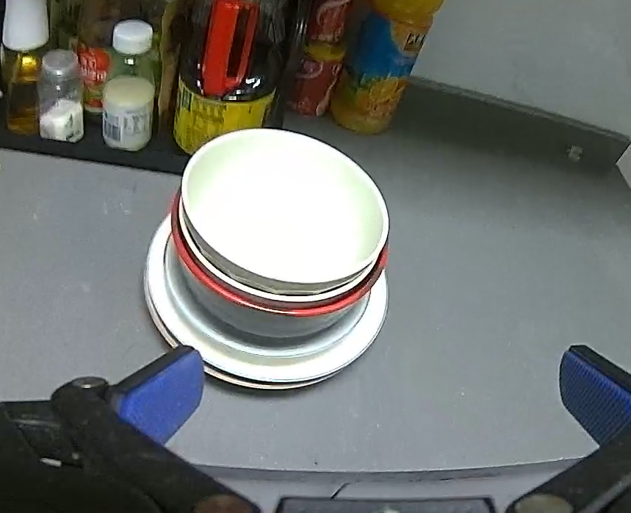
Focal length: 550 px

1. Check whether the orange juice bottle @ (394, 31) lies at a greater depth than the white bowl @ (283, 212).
Yes.
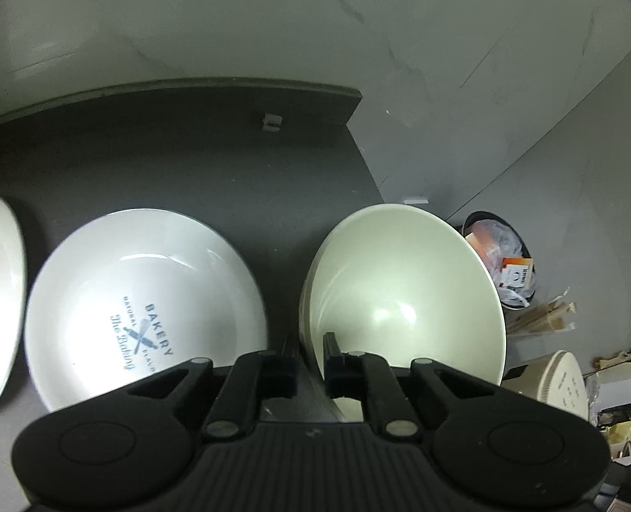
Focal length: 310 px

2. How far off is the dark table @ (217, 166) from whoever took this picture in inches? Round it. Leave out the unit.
11
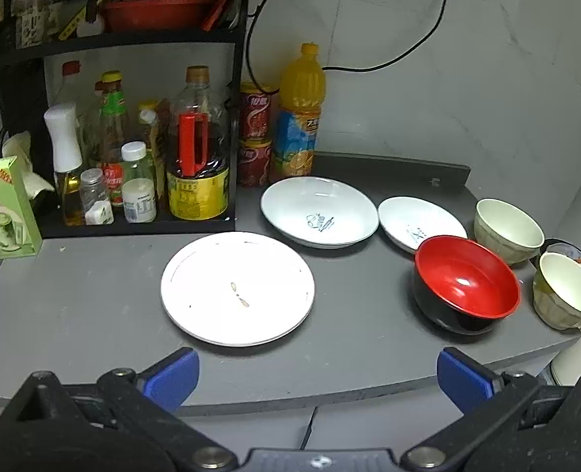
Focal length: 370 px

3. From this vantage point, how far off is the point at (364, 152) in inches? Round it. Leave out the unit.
30
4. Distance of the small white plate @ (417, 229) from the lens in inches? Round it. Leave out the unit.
25
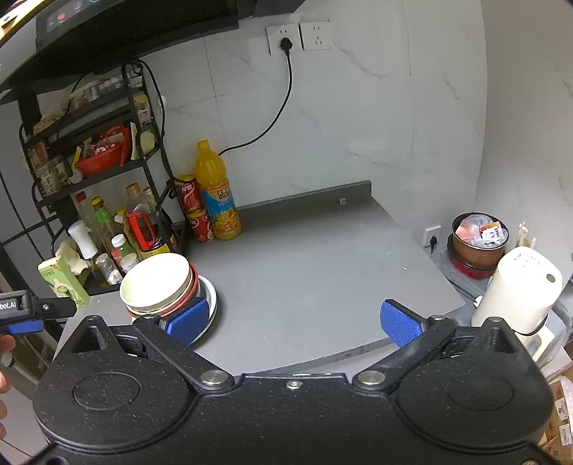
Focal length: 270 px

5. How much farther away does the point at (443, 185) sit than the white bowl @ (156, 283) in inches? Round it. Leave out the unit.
17
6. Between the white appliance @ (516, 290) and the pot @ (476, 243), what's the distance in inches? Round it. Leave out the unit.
12
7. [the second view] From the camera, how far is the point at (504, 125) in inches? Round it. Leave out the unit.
19
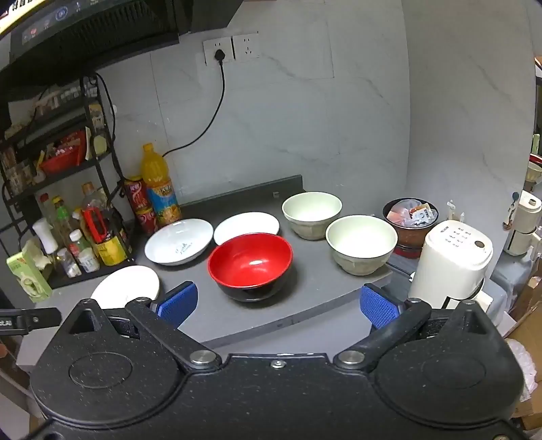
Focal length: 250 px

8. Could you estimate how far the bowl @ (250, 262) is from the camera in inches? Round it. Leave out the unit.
21
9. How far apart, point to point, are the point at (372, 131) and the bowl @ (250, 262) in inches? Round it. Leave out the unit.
28
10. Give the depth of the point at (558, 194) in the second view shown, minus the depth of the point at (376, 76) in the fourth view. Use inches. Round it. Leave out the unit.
-4
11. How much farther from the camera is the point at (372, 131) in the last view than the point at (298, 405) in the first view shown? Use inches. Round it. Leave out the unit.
19
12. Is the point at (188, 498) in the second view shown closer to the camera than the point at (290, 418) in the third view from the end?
Yes.
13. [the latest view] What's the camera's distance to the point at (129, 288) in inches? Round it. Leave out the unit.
20
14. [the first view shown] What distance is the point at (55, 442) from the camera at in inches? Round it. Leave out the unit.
3
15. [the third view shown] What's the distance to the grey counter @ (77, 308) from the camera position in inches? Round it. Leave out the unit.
17
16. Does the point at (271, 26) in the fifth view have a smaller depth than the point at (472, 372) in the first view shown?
No.
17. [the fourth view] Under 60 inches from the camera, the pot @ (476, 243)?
Yes.
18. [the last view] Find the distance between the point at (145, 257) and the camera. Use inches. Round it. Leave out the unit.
25
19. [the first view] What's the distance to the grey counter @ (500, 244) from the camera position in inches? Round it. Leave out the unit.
23
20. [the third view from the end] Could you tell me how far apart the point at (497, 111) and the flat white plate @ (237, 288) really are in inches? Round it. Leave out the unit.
28
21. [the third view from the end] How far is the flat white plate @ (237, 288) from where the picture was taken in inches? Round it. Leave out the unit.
19
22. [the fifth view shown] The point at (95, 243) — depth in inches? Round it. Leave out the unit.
21
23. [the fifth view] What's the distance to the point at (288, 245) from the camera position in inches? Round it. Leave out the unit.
19
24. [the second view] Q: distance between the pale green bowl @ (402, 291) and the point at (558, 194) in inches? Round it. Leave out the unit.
25
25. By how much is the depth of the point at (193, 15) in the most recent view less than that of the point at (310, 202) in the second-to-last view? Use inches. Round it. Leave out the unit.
17
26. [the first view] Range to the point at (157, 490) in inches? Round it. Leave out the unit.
3
